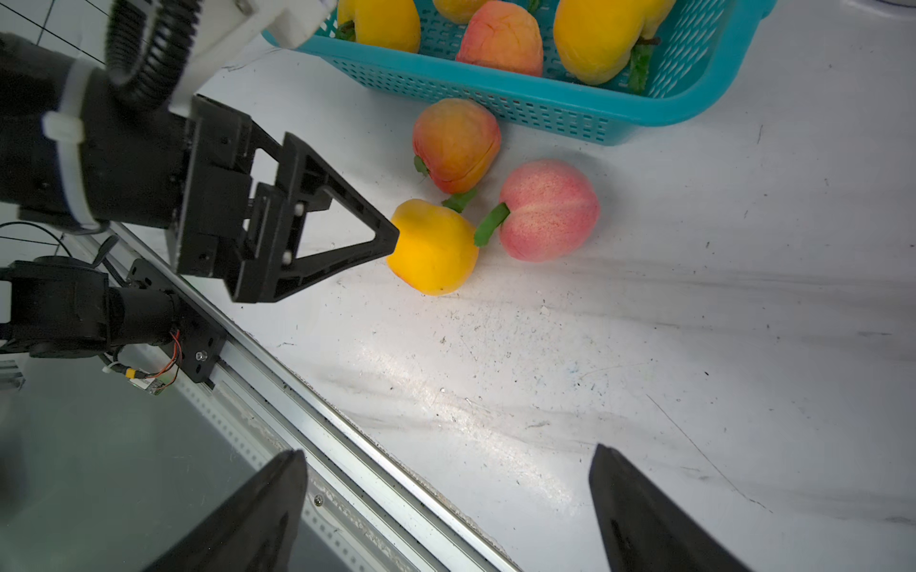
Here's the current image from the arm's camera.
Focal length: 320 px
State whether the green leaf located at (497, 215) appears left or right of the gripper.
right

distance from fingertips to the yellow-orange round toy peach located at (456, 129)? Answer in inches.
about 9.1 inches

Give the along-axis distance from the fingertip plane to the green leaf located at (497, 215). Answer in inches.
about 6.7 inches

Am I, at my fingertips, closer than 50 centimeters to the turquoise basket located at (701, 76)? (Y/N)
Y

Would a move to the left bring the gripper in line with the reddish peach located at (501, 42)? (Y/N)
N

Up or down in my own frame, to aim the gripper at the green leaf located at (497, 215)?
up

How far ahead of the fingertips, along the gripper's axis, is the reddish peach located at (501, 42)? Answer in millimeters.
about 234 millimeters

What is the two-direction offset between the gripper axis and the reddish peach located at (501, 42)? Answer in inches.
right: 1.5 inches, up: 5.3 inches

